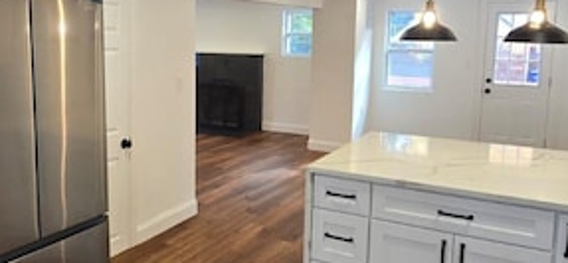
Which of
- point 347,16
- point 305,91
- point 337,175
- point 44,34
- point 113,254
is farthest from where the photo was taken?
point 305,91

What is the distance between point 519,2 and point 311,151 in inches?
127

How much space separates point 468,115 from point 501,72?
2.34ft

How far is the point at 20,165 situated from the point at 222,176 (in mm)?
3956

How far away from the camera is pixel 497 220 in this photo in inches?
96.6

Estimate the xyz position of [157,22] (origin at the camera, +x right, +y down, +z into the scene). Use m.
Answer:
(-0.96, -0.81, 3.89)

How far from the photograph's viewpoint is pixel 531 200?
2351mm

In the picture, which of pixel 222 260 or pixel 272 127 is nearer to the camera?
pixel 222 260

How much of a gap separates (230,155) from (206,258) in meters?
3.19

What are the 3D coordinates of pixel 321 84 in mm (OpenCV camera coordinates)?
(461, -642, 7186)

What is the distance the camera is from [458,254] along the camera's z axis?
2.54 meters

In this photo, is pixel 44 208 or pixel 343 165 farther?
pixel 343 165

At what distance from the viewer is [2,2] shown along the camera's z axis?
187 centimetres

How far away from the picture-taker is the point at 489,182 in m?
2.57

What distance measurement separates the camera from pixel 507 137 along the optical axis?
747 centimetres

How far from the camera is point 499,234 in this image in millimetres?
2460

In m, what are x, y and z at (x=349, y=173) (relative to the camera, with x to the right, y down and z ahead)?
(0.30, 0.20, 2.68)

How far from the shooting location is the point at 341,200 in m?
2.75

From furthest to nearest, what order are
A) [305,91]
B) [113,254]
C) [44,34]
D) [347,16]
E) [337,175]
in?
[305,91], [347,16], [113,254], [337,175], [44,34]

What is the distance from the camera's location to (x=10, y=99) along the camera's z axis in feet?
6.40

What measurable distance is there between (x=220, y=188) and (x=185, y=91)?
1.51 metres

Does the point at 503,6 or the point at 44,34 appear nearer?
the point at 44,34

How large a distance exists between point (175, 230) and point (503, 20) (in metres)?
5.25
